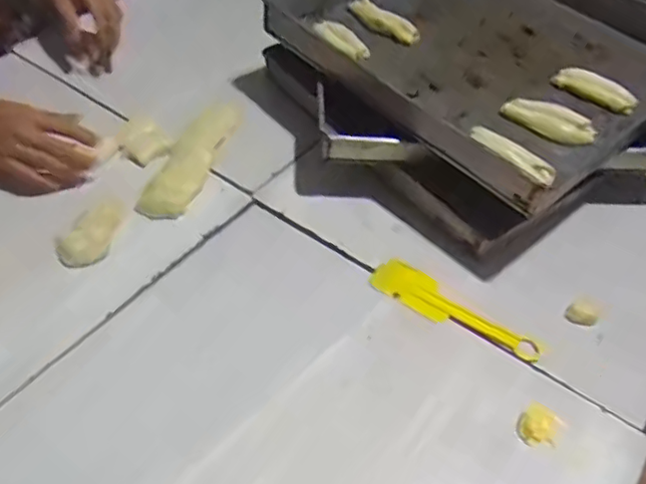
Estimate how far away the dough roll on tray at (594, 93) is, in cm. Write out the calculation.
Opposite edges: (558, 72), (635, 107)
Real span ≈ 10.9 cm
Span in pixels = sqrt((635 - 558)^2 + (107 - 72)^2) = 85 px
Focal length ≈ 590 px
Depth = focal length * real span / span in pixels = 590 * 10.9 / 85 = 75.7 cm
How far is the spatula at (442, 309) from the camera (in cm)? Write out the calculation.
Opposite edges: (377, 267), (538, 360)
Real span ≈ 20.1 cm
Span in pixels = sqrt((538 - 377)^2 + (360 - 267)^2) = 186 px
Depth = focal length * real span / span in pixels = 590 * 20.1 / 186 = 63.8 cm
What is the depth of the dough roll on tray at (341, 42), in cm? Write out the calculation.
Opposite edges: (318, 22), (367, 58)
Real span ≈ 8.1 cm
Span in pixels = sqrt((367 - 318)^2 + (58 - 22)^2) = 61 px
Depth = focal length * real span / span in pixels = 590 * 8.1 / 61 = 78.3 cm
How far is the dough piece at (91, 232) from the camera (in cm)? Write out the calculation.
Opposite edges: (63, 264), (124, 204)
Real span ≈ 9.8 cm
Span in pixels = sqrt((124 - 63)^2 + (264 - 204)^2) = 86 px
Depth = focal length * real span / span in pixels = 590 * 9.8 / 86 = 67.2 cm
